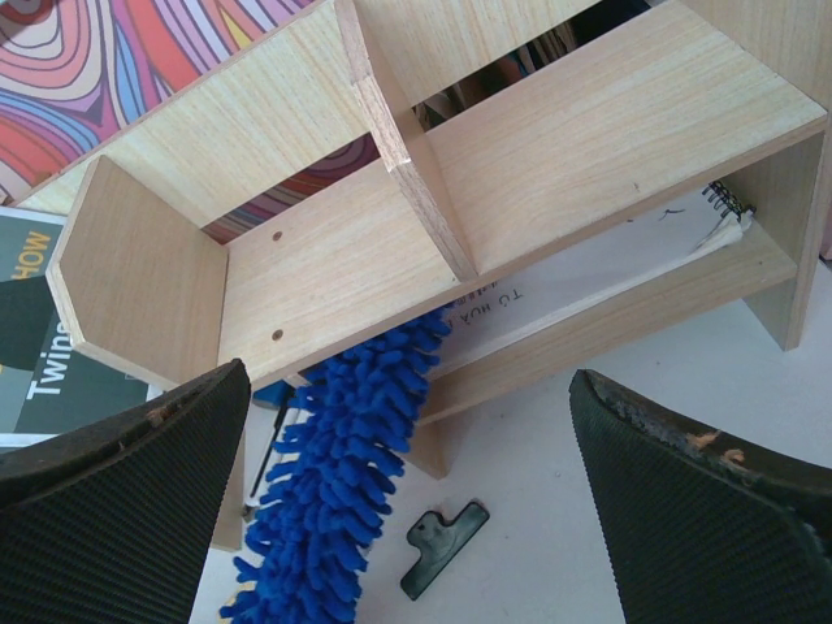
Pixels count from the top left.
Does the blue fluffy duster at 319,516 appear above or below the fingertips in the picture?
Below.
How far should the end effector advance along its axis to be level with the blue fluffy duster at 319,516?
1.5 centimeters.
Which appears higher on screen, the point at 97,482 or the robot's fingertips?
The robot's fingertips.
